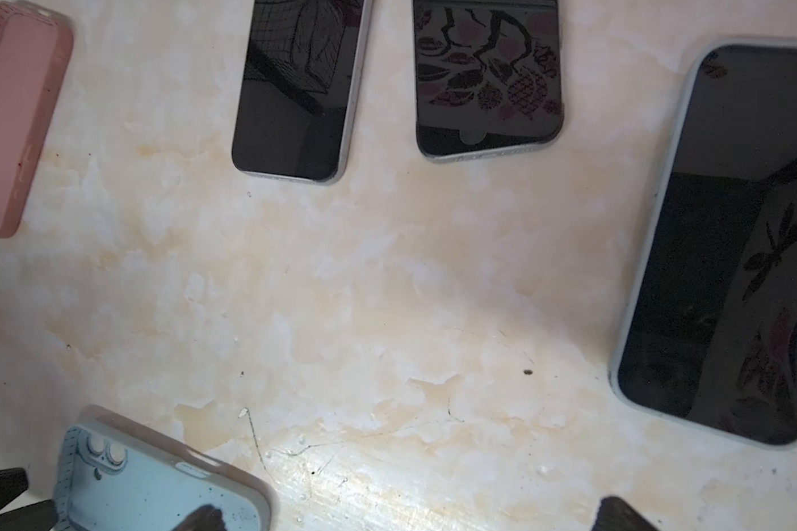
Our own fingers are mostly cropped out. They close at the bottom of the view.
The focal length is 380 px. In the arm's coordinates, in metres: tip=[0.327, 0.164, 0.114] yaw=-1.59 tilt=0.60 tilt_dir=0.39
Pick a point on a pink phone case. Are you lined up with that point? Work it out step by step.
Pink phone case: at (3, 116)
Spot straight below the gripper: (457, 428)
Gap right in the image ≈ -0.327 m
Gap up in the image ≈ 0.195 m
Image right, in the arm's axes = (cos(yaw), sin(yaw)) = (cos(-1.59), sin(-1.59)) = (-0.019, -1.000)
Image up, in the arm's axes = (-sin(yaw), cos(yaw)) = (1.000, -0.019)
Move = gap right × image right + gap up × image up = -0.327 × (-0.019, -1.000) + 0.195 × (1.000, -0.019) = (0.201, 0.323) m
Goal = tip + move = (0.327, 0.164) + (0.201, 0.323) = (0.528, 0.487) m
Length of the move = √(0.201² + 0.323²) = 0.380 m
Lined up (within 0.02 m)? 0.380 ≥ 0.02, so no
